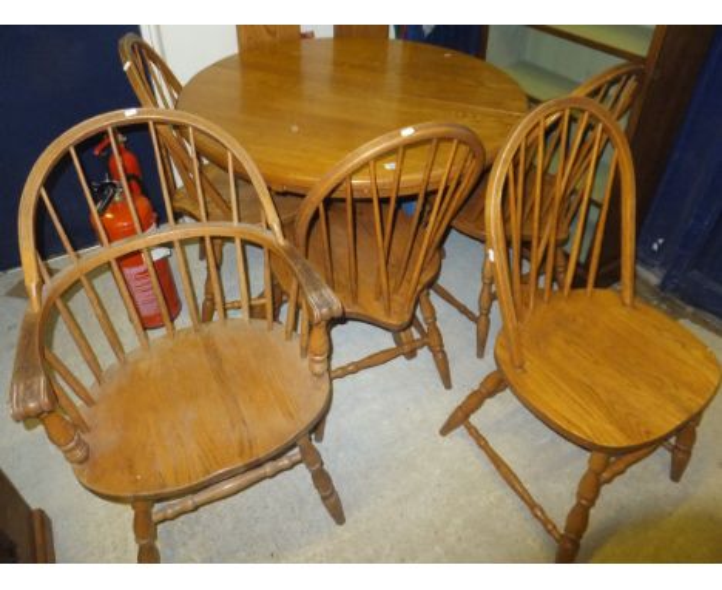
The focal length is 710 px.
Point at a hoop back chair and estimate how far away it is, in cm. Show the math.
Location: (580, 329)
Edges: (548, 102), (576, 552)
Apparent size = √((576 − 548)² + (552 − 102)²) = 451 px
Physical size ≈ 88.9 cm
Distance = focal length × physical size / apparent size = 710 × 88.9 / 451 = 140.0 cm
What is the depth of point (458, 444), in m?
1.713
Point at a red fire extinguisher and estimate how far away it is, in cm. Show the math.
Location: (125, 229)
Edges: (107, 139), (161, 325)
Apparent size = √((161 − 107)² + (325 − 139)²) = 194 px
Physical size ≈ 48.8 cm
Distance = focal length × physical size / apparent size = 710 × 48.8 / 194 = 178.6 cm
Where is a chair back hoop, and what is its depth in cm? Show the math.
Location: (557, 206)
Edges: (514, 360), (585, 98)
Apparent size = √((585 − 514)² + (360 − 98)²) = 271 px
Physical size ≈ 56.9 cm
Distance = focal length × physical size / apparent size = 710 × 56.9 / 271 = 149.1 cm
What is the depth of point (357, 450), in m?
1.704
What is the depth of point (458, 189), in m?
1.385
